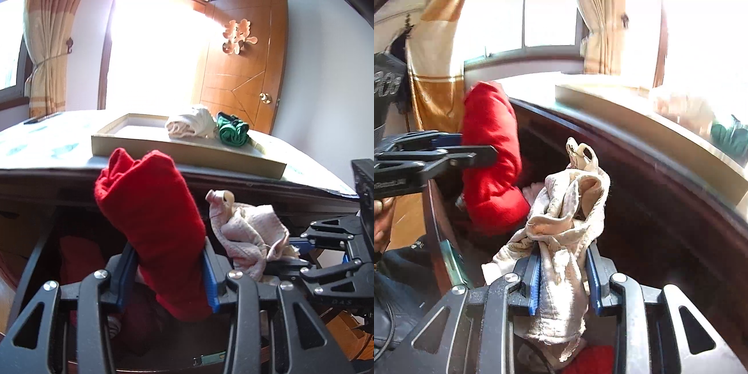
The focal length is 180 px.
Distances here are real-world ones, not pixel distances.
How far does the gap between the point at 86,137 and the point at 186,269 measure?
0.985 ft

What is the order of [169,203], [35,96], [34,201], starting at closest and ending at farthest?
[169,203] < [34,201] < [35,96]

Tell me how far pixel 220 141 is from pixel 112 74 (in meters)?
1.88

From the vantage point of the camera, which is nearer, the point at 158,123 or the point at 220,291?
the point at 220,291

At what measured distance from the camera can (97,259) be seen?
20.9 centimetres

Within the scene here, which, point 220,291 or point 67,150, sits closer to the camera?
point 220,291

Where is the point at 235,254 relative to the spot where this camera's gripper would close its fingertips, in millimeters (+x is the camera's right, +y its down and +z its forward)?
(61, 20, 26)

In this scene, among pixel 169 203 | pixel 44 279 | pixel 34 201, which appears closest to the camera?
pixel 169 203

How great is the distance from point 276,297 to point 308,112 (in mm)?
1007

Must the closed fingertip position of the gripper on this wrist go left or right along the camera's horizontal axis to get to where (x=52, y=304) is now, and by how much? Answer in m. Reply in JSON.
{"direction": "left", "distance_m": 0.042}

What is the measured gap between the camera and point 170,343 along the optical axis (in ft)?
0.48

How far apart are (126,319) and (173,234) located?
16.0cm

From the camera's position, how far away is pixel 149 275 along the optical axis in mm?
103

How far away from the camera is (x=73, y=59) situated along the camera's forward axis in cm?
122.0

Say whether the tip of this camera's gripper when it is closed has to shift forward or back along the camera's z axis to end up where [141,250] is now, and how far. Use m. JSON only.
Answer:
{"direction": "back", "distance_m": 0.032}

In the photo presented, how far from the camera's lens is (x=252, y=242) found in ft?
0.51

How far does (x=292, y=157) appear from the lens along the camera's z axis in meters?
0.49

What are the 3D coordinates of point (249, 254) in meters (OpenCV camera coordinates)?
(0.060, 0.062, 0.150)

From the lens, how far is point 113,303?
6.0cm

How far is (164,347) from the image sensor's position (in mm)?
142

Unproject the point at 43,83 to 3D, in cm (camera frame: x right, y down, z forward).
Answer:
(-83.8, -66.6, 66.6)

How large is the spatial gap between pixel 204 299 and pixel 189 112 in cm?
33.2

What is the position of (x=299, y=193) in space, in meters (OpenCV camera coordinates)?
(0.201, 0.008, 0.267)

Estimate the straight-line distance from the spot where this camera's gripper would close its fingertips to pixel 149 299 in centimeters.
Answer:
13.7

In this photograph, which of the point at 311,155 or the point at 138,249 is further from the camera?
the point at 311,155

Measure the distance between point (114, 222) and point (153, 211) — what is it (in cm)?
2.3

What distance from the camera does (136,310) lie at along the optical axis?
0.17 m
